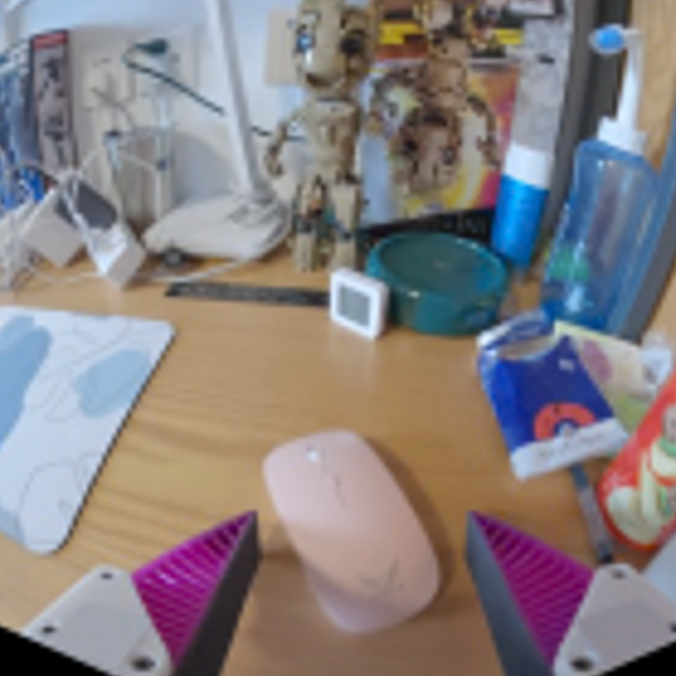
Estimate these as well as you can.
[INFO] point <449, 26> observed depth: 12 inches
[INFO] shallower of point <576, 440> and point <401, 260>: point <576, 440>
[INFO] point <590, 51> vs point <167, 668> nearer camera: point <167, 668>
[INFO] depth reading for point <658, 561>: 6 inches
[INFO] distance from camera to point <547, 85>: 12 inches
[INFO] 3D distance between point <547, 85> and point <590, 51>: 3 inches
